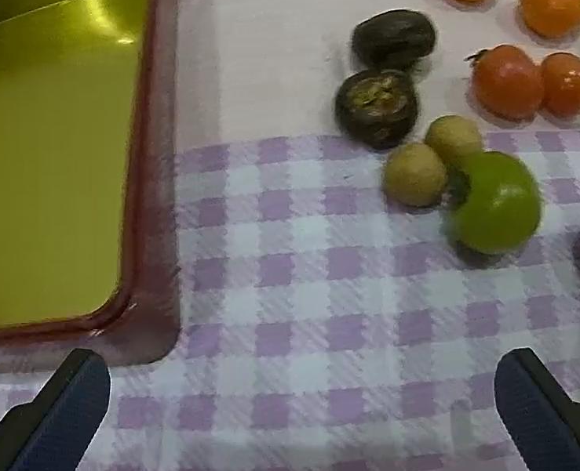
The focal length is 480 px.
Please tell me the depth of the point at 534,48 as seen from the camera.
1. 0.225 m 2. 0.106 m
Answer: 1.
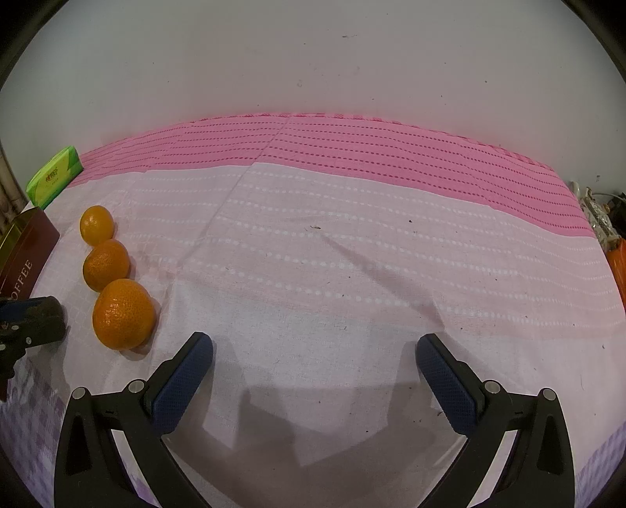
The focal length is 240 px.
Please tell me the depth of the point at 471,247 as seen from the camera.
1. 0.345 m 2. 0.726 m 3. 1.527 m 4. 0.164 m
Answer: 4.
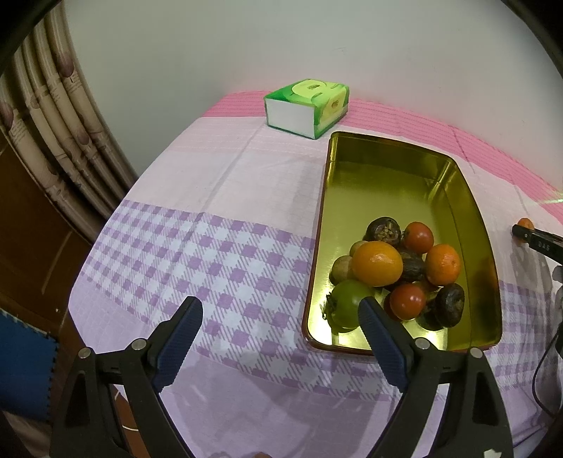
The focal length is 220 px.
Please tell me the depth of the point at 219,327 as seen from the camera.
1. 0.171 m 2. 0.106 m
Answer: 1.
